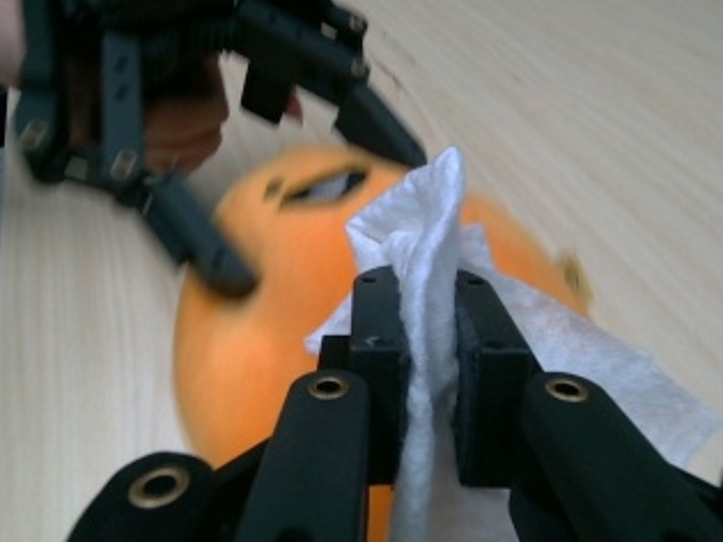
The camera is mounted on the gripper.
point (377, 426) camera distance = 8 centimetres
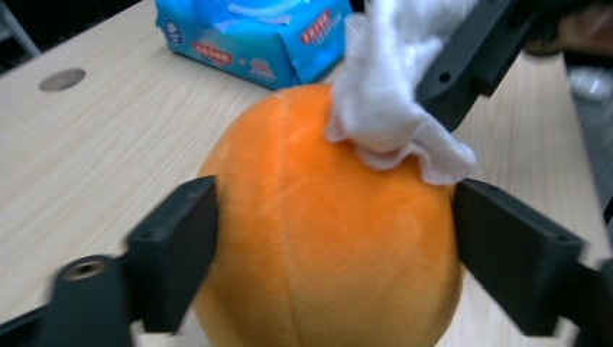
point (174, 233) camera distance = 6 centimetres
